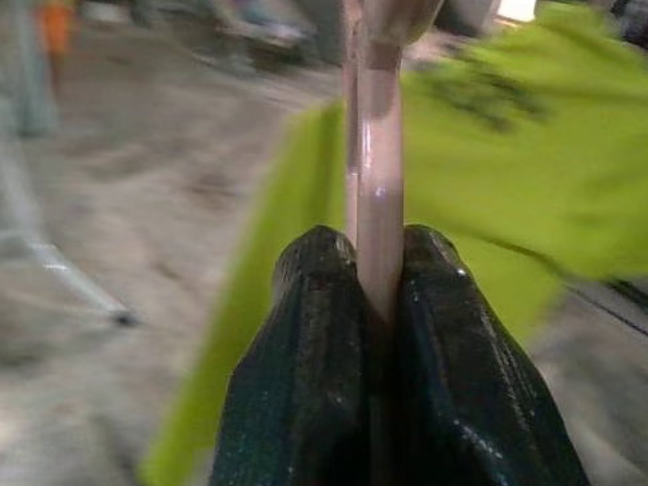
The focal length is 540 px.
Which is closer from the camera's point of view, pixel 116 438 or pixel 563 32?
pixel 563 32

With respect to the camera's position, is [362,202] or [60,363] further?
[60,363]

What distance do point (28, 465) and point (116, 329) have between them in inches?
9.65

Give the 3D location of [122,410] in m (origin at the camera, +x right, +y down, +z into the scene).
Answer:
(-0.317, 0.263, 0.868)

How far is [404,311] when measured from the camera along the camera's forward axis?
0.073 m

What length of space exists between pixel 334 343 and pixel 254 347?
1.1 cm

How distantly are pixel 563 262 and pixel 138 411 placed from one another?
0.695 metres

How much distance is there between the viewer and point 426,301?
0.228ft

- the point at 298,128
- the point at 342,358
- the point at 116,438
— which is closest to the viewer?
the point at 342,358

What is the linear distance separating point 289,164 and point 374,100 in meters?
0.288

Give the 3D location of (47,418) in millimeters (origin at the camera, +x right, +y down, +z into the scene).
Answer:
(-421, 267, 839)

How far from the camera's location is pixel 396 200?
3.15 inches

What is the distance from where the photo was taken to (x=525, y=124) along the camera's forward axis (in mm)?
382

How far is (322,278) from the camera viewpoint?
7.4 cm

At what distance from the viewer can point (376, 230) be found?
0.256ft

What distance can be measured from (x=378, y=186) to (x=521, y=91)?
0.330 m

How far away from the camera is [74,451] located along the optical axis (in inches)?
32.37

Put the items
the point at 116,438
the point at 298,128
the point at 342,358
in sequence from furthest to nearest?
the point at 116,438, the point at 298,128, the point at 342,358

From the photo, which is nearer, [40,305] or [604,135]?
[604,135]

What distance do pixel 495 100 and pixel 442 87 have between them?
4.0 cm

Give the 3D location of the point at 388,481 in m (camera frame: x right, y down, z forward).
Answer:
(0.008, 0.030, 0.071)

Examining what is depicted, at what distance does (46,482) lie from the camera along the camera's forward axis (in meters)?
0.798

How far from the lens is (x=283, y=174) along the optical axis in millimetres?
370
